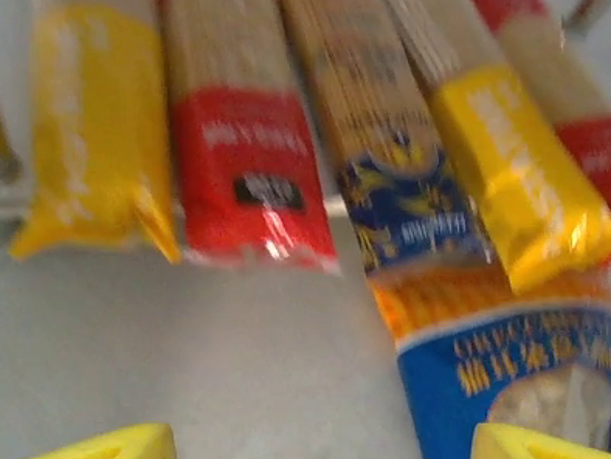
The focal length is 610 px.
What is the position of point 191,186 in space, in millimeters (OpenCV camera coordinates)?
(-59, -22, 319)

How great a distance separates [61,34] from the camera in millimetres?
328

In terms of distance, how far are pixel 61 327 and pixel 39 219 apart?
9.6 centimetres

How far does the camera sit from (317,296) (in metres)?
0.41

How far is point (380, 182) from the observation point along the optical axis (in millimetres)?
353

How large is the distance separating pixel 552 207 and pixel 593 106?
0.12 metres

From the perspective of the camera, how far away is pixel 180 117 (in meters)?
0.34

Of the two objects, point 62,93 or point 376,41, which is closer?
point 62,93

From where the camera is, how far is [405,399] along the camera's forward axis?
389 mm

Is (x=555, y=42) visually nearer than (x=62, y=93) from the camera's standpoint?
No

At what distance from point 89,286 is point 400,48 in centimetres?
25.8

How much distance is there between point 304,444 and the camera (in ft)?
1.17

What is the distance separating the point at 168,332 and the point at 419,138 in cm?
19.3

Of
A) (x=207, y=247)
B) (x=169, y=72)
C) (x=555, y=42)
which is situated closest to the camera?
(x=207, y=247)

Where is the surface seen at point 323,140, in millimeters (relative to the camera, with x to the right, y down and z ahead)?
(11, -56, 385)

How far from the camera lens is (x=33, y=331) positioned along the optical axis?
34.8cm

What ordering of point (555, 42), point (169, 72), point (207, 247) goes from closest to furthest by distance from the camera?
point (207, 247), point (169, 72), point (555, 42)

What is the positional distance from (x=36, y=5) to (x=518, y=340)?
13.62 inches

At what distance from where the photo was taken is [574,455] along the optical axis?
0.254ft

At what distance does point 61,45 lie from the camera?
1.061ft

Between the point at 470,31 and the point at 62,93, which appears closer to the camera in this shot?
the point at 62,93

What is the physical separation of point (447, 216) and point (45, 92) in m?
0.23

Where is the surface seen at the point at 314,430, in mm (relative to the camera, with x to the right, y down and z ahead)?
(5, 120, 363)
